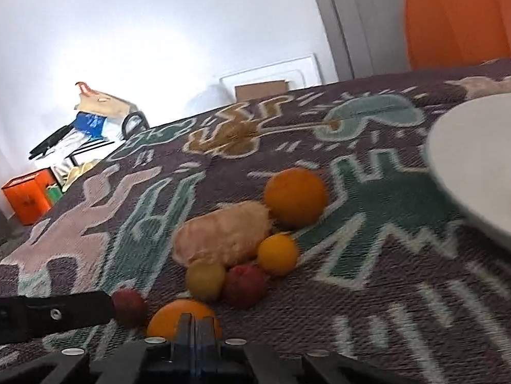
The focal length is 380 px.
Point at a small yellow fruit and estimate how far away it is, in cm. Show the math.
Position in the image: (279, 250)
Opposite edges: (278, 233), (278, 276)
Size in pixels = 276 - 233 = 43 px
Physical size ~ 2.5 cm
Distance from the camera = focal length * physical size / size in pixels = 380 * 2.5 / 43 = 22.1 cm
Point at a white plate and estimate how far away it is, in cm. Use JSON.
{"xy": [490, 141], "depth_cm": 21.8}
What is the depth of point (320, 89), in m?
0.48
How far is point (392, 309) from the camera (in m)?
0.17
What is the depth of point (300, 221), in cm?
24.9
